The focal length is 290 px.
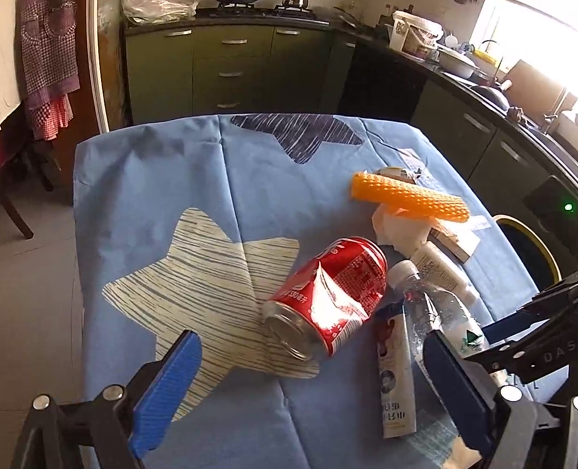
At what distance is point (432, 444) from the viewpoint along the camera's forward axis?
0.582 feet

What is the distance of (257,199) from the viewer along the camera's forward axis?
1.154ft

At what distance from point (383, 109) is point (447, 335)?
134.4 cm

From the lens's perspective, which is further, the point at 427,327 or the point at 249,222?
the point at 249,222

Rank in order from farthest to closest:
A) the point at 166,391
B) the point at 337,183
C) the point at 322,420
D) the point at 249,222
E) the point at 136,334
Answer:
1. the point at 337,183
2. the point at 249,222
3. the point at 136,334
4. the point at 322,420
5. the point at 166,391

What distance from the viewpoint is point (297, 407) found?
0.649ft

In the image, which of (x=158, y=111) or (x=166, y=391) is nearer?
(x=166, y=391)

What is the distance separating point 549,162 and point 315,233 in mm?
808

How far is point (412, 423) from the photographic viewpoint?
172mm

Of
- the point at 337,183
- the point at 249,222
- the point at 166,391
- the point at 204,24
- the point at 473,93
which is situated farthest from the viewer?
the point at 204,24

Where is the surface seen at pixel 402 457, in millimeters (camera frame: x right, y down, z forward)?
(91, 183, 171)

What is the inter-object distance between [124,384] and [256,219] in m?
0.223

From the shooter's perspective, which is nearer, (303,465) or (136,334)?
(303,465)

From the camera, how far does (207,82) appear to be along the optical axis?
1.536 m

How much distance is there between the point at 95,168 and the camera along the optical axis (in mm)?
360

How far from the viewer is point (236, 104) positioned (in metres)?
1.732

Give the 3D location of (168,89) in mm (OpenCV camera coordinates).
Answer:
(-735, -881, 1467)

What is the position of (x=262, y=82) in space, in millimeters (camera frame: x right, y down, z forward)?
(-184, -972, 1660)

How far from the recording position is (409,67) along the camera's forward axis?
40.78 inches

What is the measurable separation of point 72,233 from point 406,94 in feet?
5.560

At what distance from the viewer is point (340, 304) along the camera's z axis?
0.692 ft

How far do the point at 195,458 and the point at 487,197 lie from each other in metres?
1.069

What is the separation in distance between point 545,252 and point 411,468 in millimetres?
599
